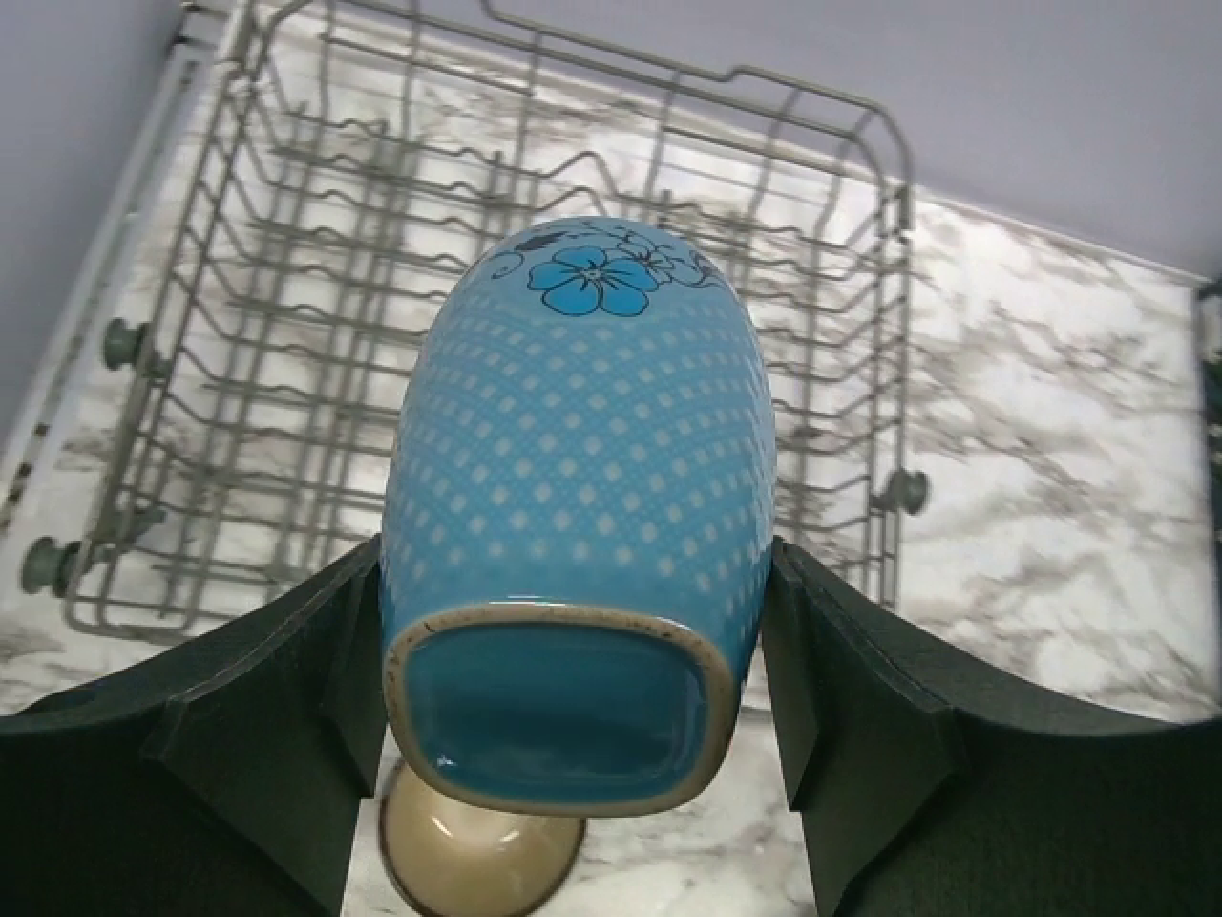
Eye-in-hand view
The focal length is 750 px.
the blue mug end-to-end length = 4.5 inches.
the blue mug breadth = 2.5 inches.
camera range to the blue mug = 4.2 inches.
